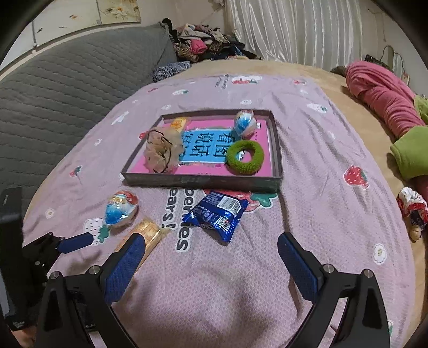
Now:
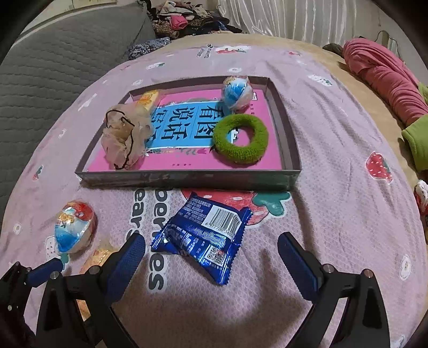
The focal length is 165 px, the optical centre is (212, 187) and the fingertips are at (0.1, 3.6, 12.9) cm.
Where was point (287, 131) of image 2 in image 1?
[278, 152]
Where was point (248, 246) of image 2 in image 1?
[245, 223]
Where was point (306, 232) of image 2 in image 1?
[285, 218]
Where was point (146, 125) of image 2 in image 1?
[180, 145]
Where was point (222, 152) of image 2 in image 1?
[232, 166]
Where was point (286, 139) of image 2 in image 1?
[277, 157]
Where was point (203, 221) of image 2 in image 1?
[217, 204]
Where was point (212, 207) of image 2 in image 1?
[223, 196]
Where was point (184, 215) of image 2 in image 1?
[206, 201]
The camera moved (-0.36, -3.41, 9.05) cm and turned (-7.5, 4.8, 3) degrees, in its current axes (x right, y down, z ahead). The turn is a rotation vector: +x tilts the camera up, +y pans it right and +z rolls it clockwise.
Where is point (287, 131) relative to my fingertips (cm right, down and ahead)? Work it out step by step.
Same point in image 1: (278, 152)
Lens distortion: too large to triangulate
Depth ≈ 18.7 cm
Right of the camera ≈ 9.6 cm
Down from the camera ≈ -7.1 cm
From the fingertips = (right, down, depth) - fingertips = (9.6, -7.1, 18.7) - (0.1, 3.6, 12.9) = (9.5, -10.7, 5.8) cm
If I closed now, would that point be between the fingertips? no
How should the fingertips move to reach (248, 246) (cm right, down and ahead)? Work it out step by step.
Same point in image 1: (245, 223)
Lens distortion: small
Corrected for the turn = (245, 223) rotated by (7.5, -4.8, -3) degrees = (232, 199)
Disparity in y = 199 - 246 = -47 px
Pixels from centre = 199 - 187 = 12 px
Depth = (focal length * move down - pixels from centre * move ahead) / disparity = (165 * (-3.41) - 12 * 9.05) / (-47) = (-562.65 - 108.6) / (-47) = -671.25 / (-47) = 14.3 cm
Right of the camera ≈ 3.3 cm
Down from the camera ≈ 5.5 cm
From the fingertips = (right, down, depth) - fingertips = (3.3, 5.5, 14.3) - (0.1, 3.6, 12.9) = (3.2, 1.9, 1.4) cm
If I closed now, would that point be between the fingertips? no
